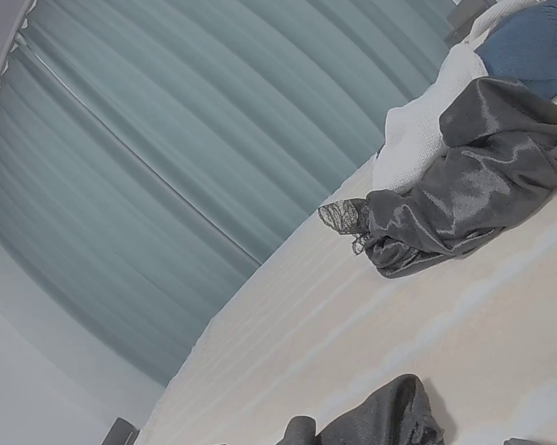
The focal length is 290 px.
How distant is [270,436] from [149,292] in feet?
6.747

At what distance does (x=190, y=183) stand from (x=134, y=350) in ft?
4.949

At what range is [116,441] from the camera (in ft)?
6.020

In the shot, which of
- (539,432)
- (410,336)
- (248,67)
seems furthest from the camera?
(248,67)

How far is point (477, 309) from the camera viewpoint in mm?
124

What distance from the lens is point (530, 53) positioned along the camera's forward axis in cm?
21.4

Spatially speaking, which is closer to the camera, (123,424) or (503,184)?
(503,184)

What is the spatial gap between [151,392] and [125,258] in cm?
120.1

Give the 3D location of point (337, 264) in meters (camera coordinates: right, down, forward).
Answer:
(0.078, 0.055, 0.391)

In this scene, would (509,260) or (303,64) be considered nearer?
(509,260)

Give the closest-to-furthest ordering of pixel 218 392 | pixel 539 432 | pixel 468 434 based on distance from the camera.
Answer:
pixel 539 432
pixel 468 434
pixel 218 392

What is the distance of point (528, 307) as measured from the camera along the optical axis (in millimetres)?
96

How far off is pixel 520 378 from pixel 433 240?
0.378 ft

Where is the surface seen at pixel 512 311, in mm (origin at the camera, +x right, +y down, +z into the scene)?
(106, 36, 102)

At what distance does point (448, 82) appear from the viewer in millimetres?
235

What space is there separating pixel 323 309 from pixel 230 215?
1.459 meters

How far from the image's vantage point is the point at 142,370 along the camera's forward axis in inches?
92.36

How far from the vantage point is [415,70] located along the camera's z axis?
4.210 feet

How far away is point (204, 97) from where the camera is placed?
156.4 centimetres

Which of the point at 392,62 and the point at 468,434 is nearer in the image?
the point at 468,434

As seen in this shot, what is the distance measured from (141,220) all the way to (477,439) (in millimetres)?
2021

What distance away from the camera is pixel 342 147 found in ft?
4.835

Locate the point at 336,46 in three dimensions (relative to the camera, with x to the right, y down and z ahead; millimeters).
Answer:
(228, -843, 1346)
